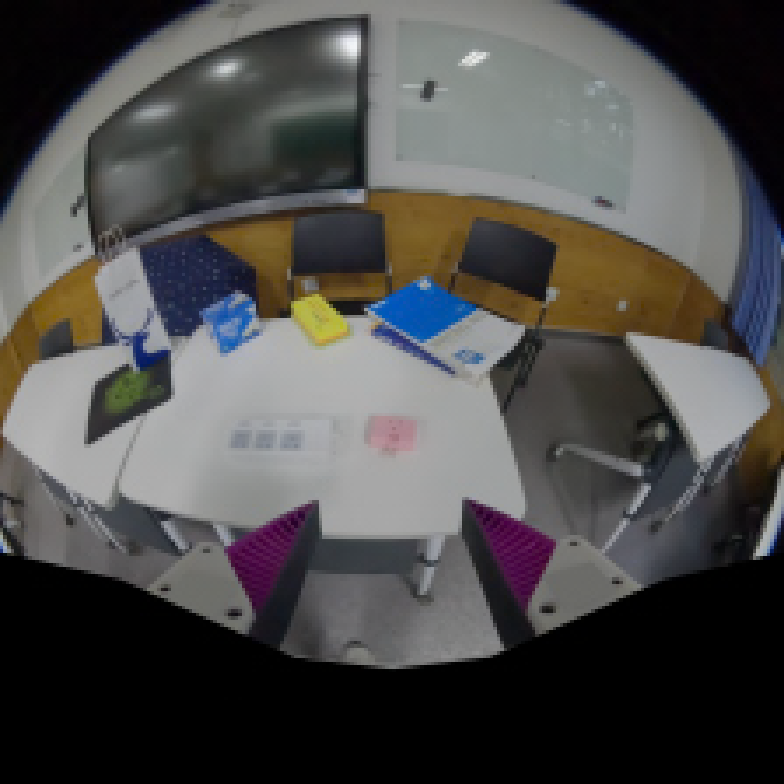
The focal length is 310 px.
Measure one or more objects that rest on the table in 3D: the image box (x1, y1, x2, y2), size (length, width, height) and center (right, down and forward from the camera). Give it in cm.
- pink box: [368, 416, 416, 452], [7.3, 5.5, 2.9], [-0.1, 6.7, 47.4] cm

